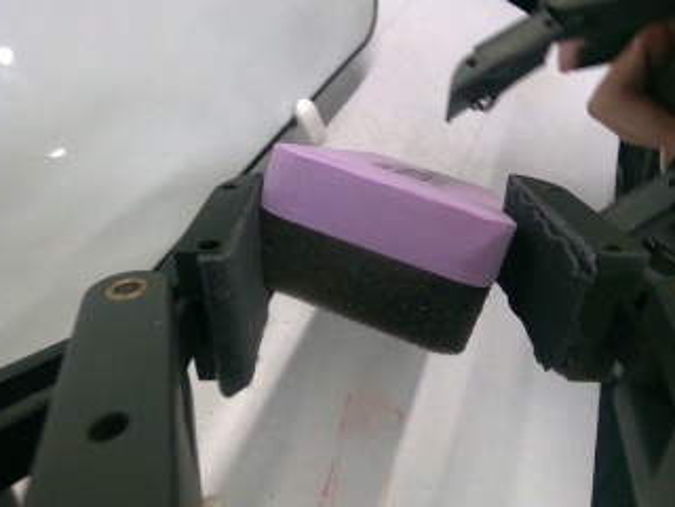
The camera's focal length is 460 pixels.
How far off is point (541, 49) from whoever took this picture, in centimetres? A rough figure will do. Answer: 15 centimetres
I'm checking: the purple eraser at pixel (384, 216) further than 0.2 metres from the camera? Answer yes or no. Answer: No
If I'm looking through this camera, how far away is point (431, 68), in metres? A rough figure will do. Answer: 0.32 metres
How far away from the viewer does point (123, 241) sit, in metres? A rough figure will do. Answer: 0.14 metres
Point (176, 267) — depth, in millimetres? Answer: 83 millimetres
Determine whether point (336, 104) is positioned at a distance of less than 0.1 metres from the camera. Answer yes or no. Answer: No
